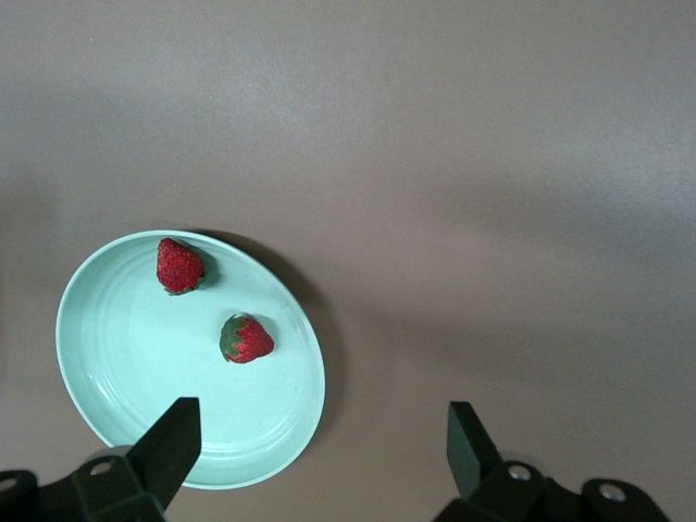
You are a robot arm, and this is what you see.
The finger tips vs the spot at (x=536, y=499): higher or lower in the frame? The finger tips are higher in the frame.
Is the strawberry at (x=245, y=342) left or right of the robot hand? left
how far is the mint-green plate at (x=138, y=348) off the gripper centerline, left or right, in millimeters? Roughly 153 millimeters to the left.
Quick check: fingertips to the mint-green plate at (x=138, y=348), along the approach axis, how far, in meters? The mint-green plate at (x=138, y=348): 0.156 meters.
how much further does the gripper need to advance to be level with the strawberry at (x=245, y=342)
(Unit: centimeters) 11.1 centimeters more.
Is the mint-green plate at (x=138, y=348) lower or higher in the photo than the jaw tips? The mint-green plate at (x=138, y=348) is higher in the photo.
